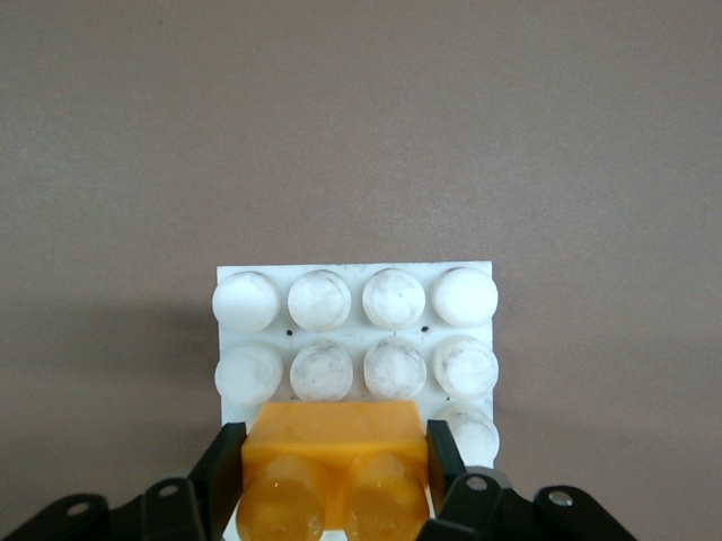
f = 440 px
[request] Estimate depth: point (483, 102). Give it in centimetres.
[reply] 20.7 cm
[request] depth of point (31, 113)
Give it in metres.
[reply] 0.200 m
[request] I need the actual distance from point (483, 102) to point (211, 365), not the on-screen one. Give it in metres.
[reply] 0.180 m
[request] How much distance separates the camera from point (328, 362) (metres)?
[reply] 0.186 m
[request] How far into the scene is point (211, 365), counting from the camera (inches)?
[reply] 8.2 in
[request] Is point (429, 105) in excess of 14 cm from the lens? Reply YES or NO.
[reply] YES
